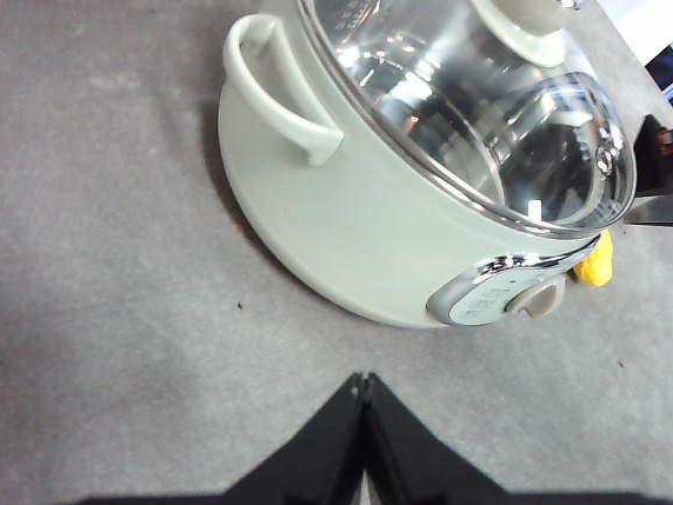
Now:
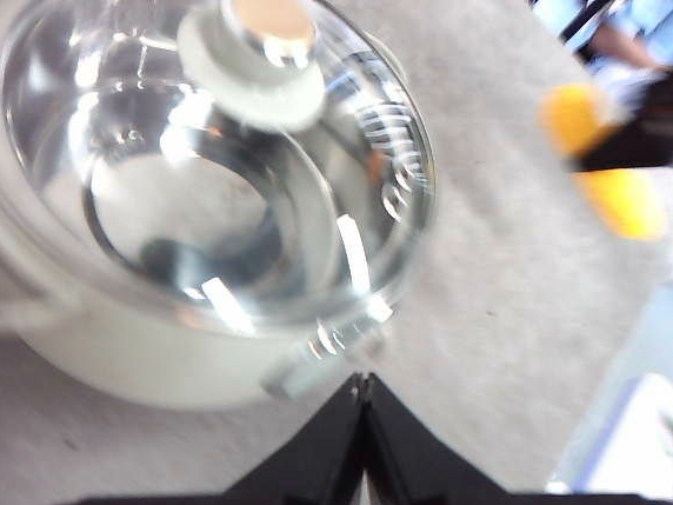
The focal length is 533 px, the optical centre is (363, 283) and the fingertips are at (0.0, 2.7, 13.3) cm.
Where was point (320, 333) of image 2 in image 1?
[509, 251]
